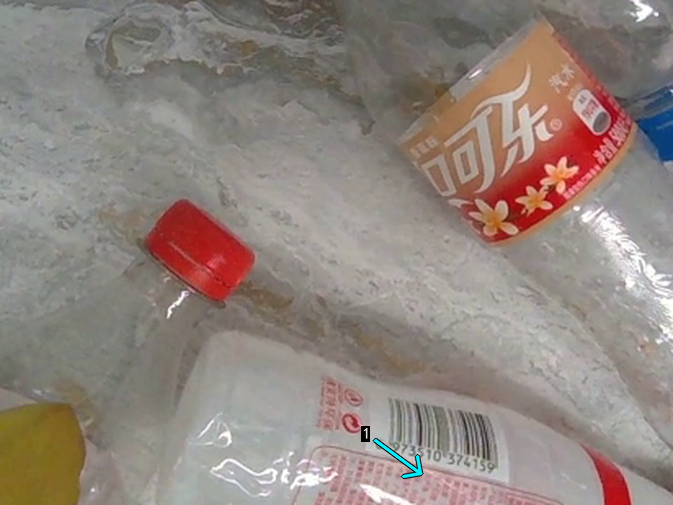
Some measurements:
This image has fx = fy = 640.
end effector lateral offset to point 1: 1cm to the right.
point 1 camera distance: 18cm.
